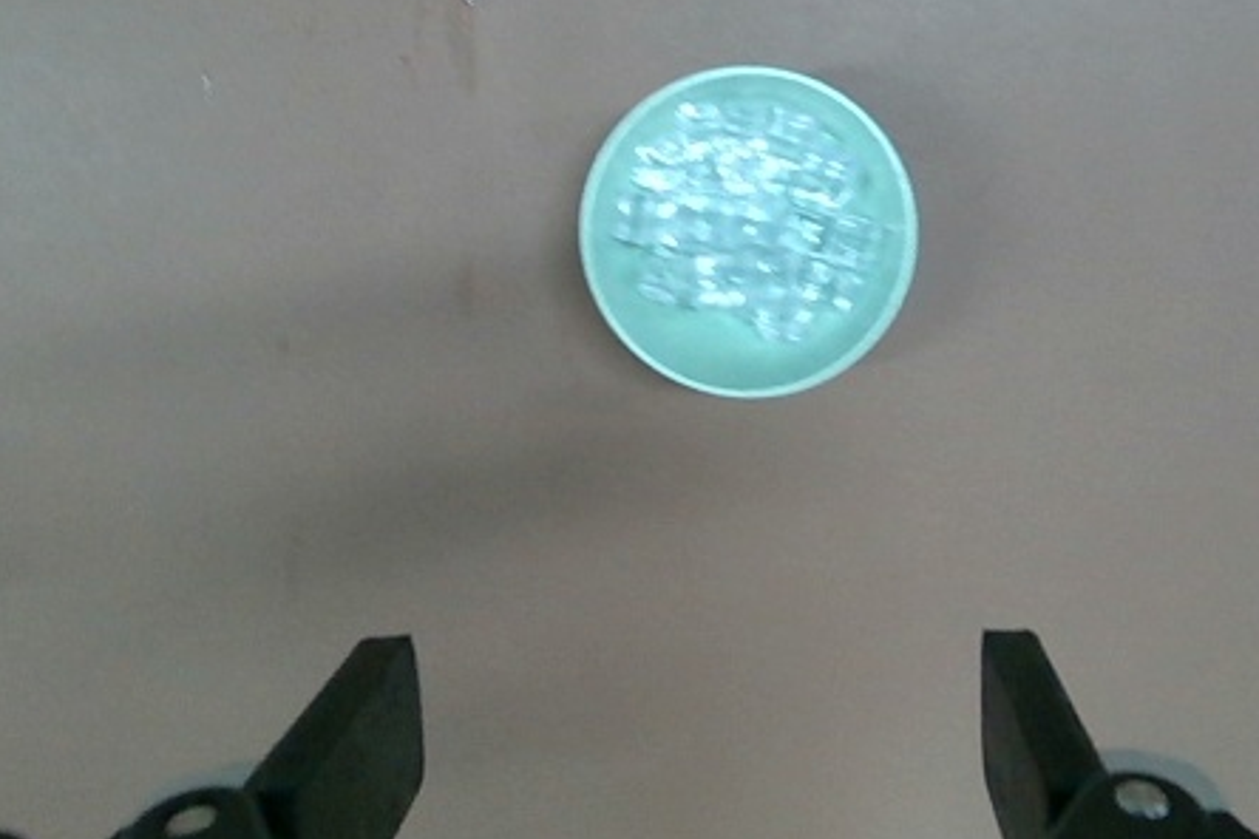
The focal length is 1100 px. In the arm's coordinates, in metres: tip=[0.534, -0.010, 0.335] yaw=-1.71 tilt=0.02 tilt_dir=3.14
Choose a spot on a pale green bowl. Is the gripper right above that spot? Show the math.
Pale green bowl: pixel (713, 352)
Going straight down, the gripper lands at: (737, 301)
Gap right in the picture ≈ -0.011 m
Gap up in the picture ≈ -0.022 m
Picture right, in the arm's axes = (cos(yaw), sin(yaw)) = (cos(-1.71), sin(-1.71)) = (-0.139, -0.990)
Picture up, in the arm's axes = (-sin(yaw), cos(yaw)) = (0.990, -0.139)
Move = gap right · picture right + gap up · picture up = -0.011 · (-0.139, -0.990) + (-0.022) · (0.990, -0.139) = (-0.020, 0.014) m
Goal = tip + move = (0.534, -0.010) + (-0.020, 0.014) = (0.514, 0.004) m
Distance to move = √((-0.020)² + 0.014²) = 0.024 m
Lined up (within 0.02 m)? 0.024 ≥ 0.02, so no
